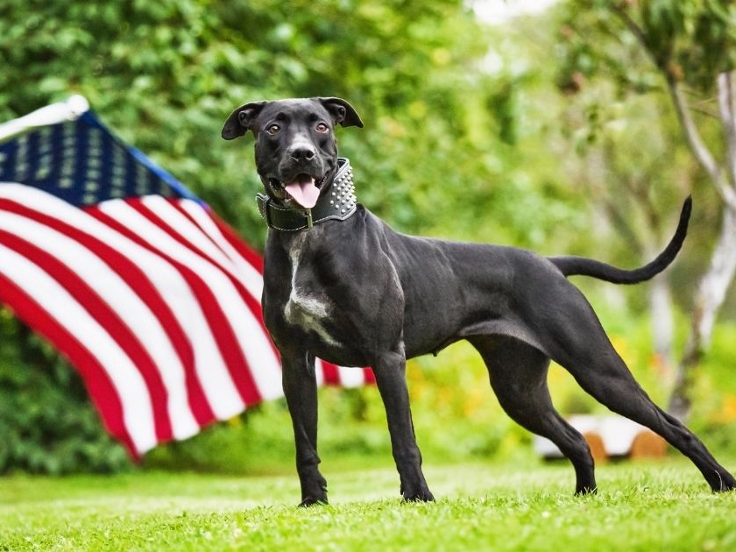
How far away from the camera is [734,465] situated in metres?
8.09

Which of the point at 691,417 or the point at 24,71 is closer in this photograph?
the point at 24,71

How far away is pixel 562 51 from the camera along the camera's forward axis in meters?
10.2

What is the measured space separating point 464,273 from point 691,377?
17.9 ft

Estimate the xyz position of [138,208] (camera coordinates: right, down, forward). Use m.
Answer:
(-1.56, -0.46, 7.12)

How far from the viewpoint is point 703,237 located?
67.4ft

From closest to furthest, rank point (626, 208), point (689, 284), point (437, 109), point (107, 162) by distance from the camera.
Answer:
point (107, 162)
point (437, 109)
point (626, 208)
point (689, 284)

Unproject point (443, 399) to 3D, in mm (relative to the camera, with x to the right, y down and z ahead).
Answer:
(1049, 1703, 14485)

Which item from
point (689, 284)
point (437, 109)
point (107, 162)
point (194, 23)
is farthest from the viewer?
point (689, 284)

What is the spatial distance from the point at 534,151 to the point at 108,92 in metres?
11.5

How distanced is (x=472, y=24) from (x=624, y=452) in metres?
5.74

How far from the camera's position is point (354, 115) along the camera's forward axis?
5.03m

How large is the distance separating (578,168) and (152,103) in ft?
39.8

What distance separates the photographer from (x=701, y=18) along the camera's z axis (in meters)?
8.11

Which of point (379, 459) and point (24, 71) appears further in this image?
point (379, 459)

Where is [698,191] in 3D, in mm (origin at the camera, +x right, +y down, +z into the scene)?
(5727, -1464, 18130)

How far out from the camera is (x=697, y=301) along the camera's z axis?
9.76 m

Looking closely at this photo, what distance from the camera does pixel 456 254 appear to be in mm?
5168

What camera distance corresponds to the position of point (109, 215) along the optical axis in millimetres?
7096

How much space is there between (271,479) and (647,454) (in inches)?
154

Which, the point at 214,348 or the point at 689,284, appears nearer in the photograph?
the point at 214,348

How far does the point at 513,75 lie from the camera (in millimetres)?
11720

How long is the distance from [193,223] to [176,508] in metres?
1.90
